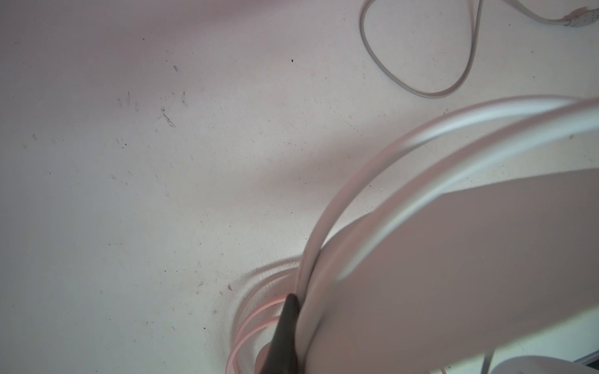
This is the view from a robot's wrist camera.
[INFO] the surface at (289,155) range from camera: 0.259 m.
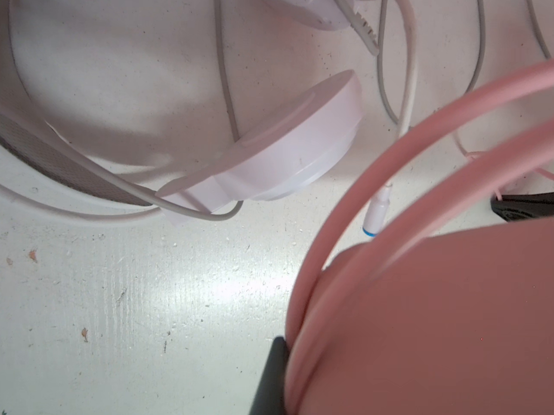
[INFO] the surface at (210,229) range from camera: 0.229 m.
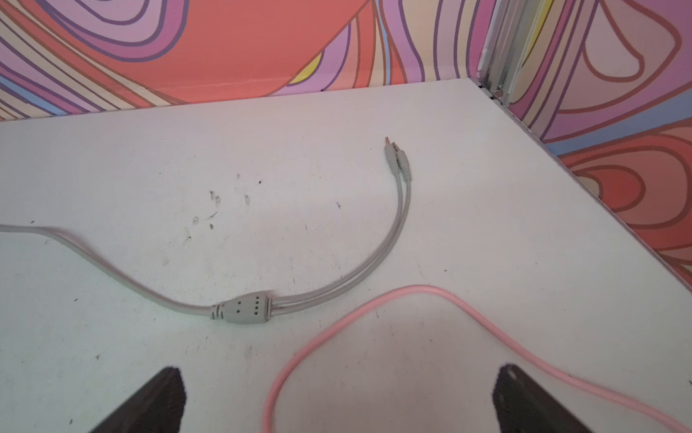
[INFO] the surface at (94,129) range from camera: 0.326 m.
